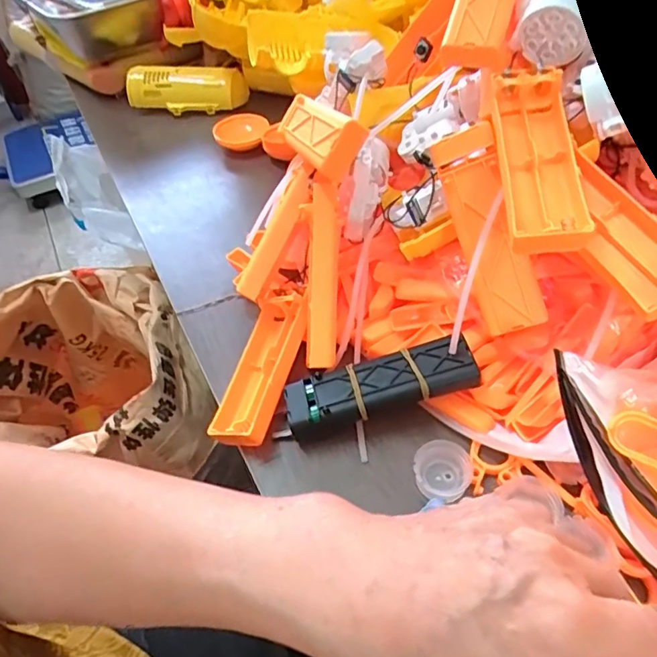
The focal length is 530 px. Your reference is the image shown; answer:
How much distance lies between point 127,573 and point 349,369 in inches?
6.07

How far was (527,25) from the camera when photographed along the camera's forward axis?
0.279 meters

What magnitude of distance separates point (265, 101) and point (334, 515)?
56.7 cm

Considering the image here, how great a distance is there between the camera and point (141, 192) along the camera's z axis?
1.626ft

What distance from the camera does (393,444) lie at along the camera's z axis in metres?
0.304

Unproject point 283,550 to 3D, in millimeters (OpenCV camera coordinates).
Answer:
(-15, 75, 178)

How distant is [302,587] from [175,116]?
22.35 inches

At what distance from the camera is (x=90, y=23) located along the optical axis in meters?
0.580

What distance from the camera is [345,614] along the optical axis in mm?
162

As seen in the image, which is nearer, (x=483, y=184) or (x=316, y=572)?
(x=316, y=572)

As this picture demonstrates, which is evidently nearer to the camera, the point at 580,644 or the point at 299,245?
the point at 580,644

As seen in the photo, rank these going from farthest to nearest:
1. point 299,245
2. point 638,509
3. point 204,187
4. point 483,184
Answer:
1. point 204,187
2. point 299,245
3. point 483,184
4. point 638,509

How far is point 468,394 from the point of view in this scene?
0.305 m

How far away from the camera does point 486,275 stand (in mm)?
282

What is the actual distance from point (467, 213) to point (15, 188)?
1.929 metres

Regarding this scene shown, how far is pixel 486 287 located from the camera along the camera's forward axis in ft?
0.936

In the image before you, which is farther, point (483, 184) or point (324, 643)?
point (483, 184)

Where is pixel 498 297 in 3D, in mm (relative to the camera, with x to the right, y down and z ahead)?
(91, -17, 284)

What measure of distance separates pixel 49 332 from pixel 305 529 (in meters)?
0.771

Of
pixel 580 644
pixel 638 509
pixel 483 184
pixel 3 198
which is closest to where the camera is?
pixel 580 644

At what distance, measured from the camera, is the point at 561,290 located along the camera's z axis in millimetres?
303

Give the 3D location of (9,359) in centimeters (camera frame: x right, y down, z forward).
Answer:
(-45.2, 4.3, 75.3)

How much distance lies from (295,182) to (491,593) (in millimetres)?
264
